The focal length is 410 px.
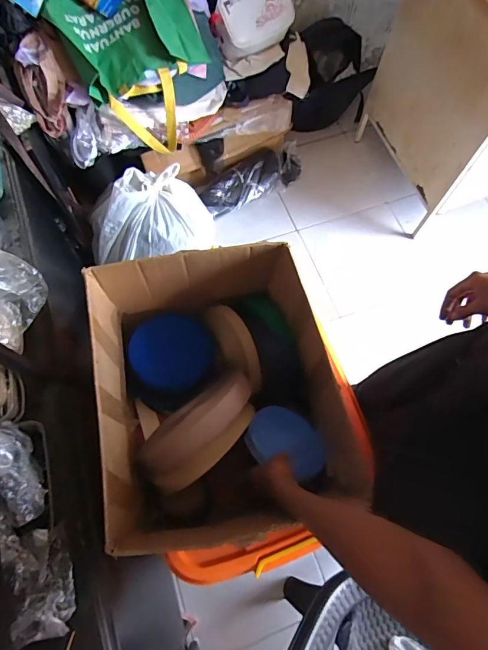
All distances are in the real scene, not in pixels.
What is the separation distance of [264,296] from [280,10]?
101.4 cm

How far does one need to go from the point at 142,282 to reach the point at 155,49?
2.340ft

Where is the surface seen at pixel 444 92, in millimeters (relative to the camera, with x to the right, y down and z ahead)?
(598, -695, 1208)

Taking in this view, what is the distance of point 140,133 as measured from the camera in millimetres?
1191

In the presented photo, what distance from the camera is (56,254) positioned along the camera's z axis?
46.45 inches

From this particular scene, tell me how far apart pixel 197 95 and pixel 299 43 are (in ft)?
1.388

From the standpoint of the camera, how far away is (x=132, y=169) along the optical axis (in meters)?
1.187

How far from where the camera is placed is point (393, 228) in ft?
5.222

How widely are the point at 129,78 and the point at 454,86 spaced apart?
0.916m

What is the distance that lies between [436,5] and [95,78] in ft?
2.987

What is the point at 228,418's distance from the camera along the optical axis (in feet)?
2.171

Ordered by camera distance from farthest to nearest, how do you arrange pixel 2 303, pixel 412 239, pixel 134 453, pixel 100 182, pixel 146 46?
pixel 412 239
pixel 100 182
pixel 146 46
pixel 134 453
pixel 2 303

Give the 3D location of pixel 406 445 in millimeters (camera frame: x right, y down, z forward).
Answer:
(201, 149, 500)

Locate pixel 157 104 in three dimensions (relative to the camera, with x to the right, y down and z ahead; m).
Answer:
(-0.246, -0.625, 1.147)

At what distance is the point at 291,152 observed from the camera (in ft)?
5.393

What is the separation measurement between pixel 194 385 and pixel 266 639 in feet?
2.633

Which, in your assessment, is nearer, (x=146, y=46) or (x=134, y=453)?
(x=134, y=453)

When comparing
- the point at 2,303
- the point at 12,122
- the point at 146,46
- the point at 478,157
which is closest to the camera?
the point at 2,303

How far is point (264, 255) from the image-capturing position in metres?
0.711

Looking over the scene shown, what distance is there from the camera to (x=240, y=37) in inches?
49.08

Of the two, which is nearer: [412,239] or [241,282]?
[241,282]

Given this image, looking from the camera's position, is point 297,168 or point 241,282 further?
point 297,168

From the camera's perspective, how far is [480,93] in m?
1.124
